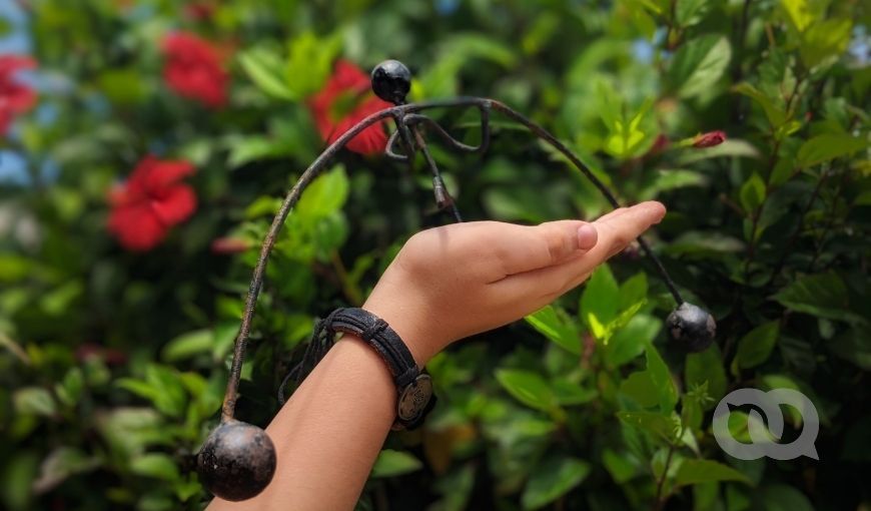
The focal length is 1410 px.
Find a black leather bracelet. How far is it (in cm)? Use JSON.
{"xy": [393, 359], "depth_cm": 66.7}
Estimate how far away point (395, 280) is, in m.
0.683
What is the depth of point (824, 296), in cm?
78.6
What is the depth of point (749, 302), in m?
0.818
